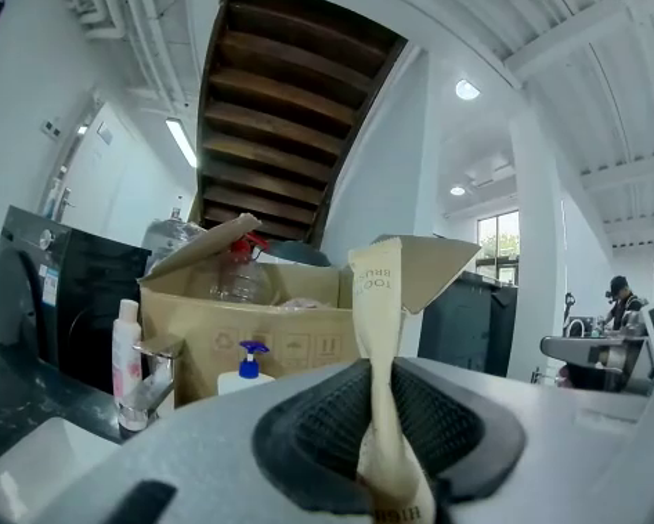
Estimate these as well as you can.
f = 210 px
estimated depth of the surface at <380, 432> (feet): 0.3
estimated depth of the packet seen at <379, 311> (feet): 0.4
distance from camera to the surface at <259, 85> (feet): 4.2
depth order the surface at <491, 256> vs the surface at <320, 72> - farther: surface at <491, 256>
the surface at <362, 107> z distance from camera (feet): 4.4
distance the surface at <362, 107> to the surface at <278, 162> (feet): 2.7
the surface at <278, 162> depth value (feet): 5.7
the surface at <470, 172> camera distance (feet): 14.6
